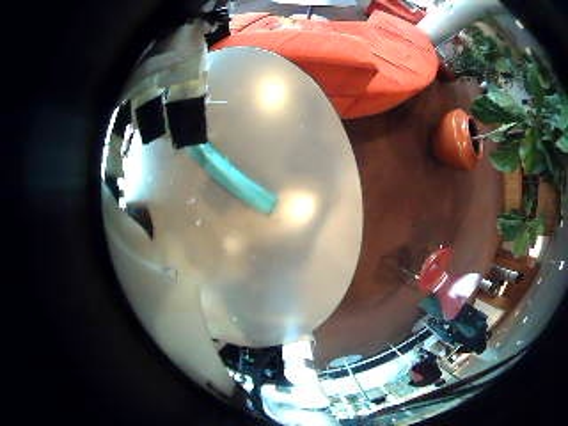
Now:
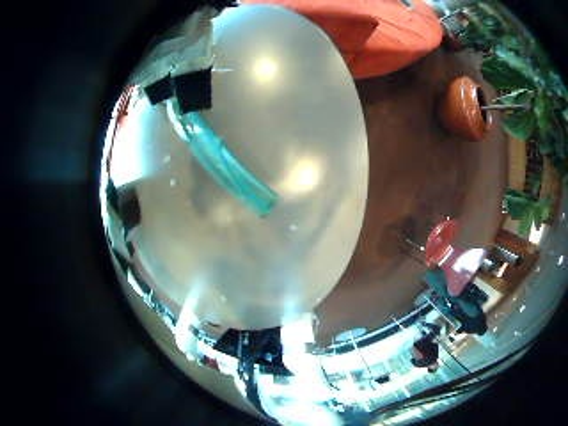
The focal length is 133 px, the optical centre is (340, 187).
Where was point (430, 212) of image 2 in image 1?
[426, 240]
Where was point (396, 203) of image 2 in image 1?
[392, 233]
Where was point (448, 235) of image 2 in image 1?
[443, 261]
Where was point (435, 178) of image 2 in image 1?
[430, 207]
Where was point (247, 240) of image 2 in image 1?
[267, 275]
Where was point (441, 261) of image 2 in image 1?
[436, 288]
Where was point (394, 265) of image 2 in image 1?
[392, 293]
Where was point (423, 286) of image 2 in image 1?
[421, 313]
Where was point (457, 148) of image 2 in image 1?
[451, 176]
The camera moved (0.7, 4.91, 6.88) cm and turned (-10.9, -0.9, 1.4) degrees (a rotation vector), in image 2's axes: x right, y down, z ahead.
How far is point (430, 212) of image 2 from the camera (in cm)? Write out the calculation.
Match in image 1: (426, 240)
Lens distortion: too large to triangulate
Depth by eye ≈ 138.0 cm
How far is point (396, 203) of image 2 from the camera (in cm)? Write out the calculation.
Match in image 1: (392, 233)
Lens distortion: small
With the camera's turn undone = (392, 233) rotated by (10.9, 0.9, -1.4) degrees = (393, 205)
Disparity in x = 393 - 396 = -3 px, too small to triangulate
Depth by eye ≈ 120.0 cm
